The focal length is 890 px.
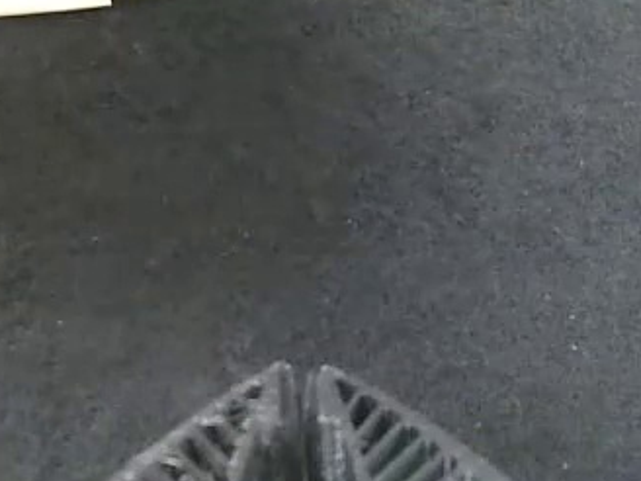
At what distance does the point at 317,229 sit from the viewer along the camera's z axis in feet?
0.63

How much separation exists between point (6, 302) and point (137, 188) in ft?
0.12

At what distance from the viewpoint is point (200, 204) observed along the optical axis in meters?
0.19

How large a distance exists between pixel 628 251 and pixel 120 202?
11.1 cm

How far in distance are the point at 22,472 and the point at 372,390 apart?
0.249ft

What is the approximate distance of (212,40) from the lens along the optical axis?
213 mm

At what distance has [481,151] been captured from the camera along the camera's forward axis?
20.3 cm

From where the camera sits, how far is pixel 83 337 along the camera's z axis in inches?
6.97

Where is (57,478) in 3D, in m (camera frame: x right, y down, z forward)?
(-0.048, 0.044, 0.164)

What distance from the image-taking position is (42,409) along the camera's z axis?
0.557 feet

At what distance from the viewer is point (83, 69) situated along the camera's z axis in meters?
0.21

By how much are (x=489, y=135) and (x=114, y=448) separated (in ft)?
0.35

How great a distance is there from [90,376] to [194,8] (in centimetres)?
9.4

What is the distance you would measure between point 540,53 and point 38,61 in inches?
4.65

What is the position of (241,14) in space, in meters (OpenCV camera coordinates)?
(-0.019, -0.054, 0.217)

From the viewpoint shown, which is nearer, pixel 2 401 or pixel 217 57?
pixel 2 401

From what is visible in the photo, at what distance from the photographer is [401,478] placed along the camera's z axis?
10.9 centimetres

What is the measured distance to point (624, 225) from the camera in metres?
0.20

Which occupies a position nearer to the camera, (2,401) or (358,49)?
(2,401)

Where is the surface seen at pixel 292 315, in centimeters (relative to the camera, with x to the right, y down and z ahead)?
(-0.6, 1.5, 18.2)
